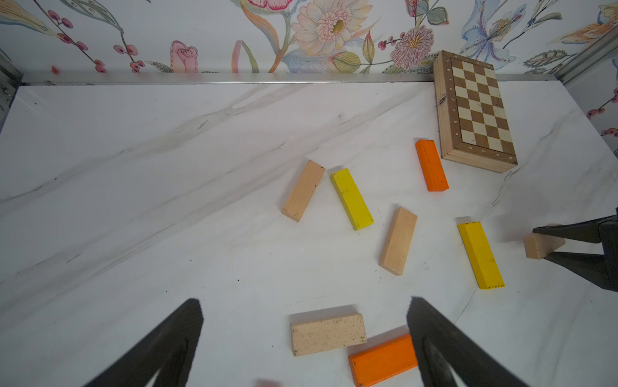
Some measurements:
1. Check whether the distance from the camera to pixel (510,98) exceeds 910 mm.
no
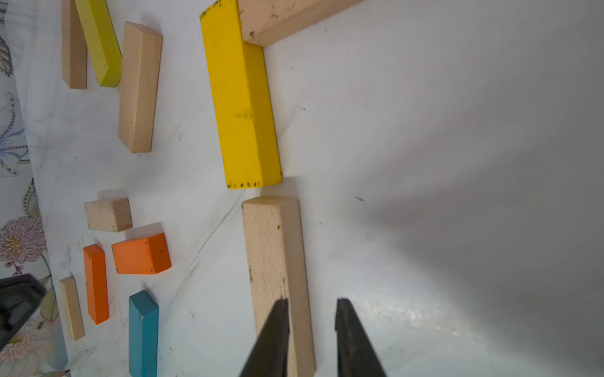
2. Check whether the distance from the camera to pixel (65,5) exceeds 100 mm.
yes
